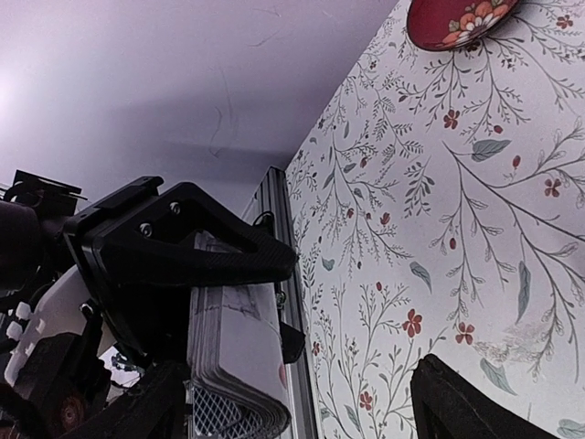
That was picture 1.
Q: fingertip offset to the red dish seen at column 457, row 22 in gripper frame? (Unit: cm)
right 15.2 cm; up 15.7 cm; forward 21.8 cm
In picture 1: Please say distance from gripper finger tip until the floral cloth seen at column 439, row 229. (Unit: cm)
16.3 cm
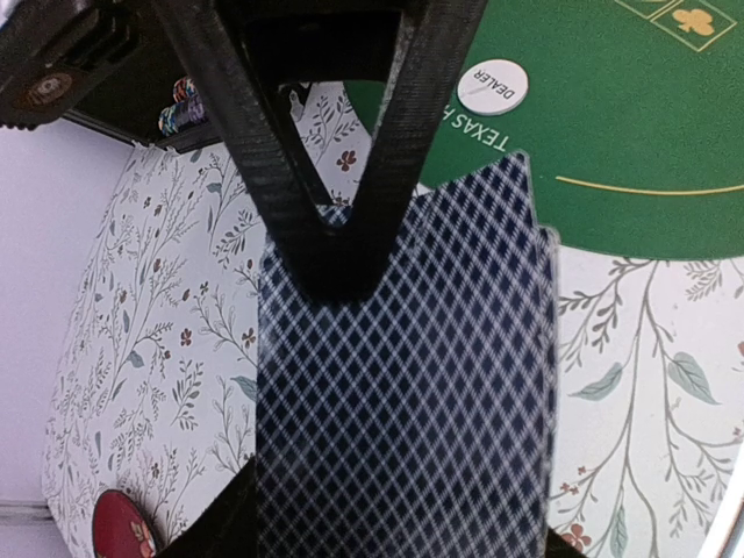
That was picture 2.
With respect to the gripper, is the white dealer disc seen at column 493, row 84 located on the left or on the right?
right
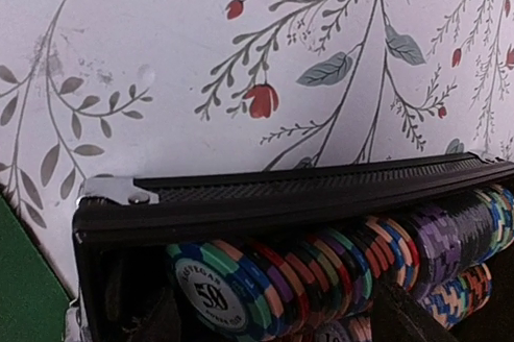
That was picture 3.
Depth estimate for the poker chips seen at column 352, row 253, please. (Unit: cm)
10.1 cm
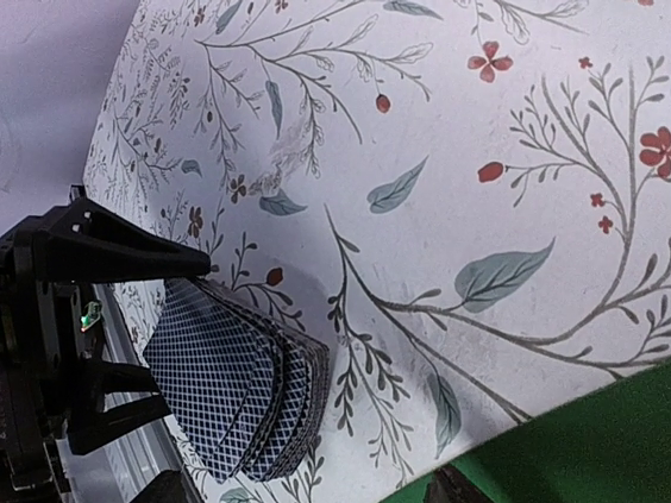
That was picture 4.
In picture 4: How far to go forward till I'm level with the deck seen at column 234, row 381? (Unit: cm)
5.6 cm
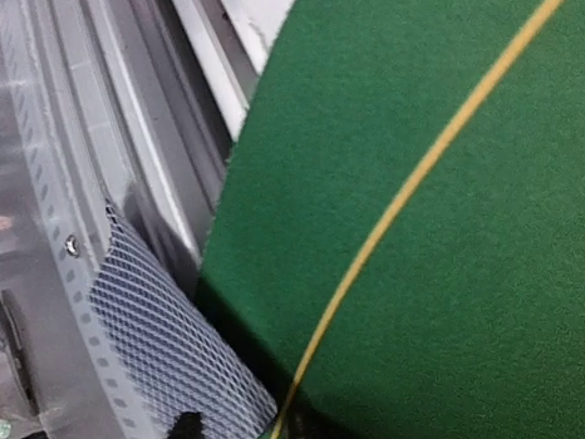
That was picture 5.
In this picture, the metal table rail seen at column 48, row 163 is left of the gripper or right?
left
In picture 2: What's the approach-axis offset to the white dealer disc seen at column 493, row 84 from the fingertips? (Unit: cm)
19.9 cm
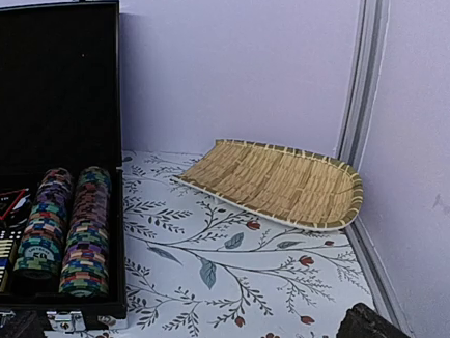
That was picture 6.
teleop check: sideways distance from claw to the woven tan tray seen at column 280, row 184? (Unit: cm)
right 11.6 cm
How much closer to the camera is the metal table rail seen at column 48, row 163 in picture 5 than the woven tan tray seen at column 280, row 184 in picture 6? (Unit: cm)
24.9 cm
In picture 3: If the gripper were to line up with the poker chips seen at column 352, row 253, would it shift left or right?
right
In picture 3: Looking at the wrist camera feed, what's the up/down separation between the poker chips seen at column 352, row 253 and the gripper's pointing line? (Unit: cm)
up 0.7 cm
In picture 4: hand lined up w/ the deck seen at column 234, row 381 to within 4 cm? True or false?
true
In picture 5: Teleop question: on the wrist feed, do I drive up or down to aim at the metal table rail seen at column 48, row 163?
up
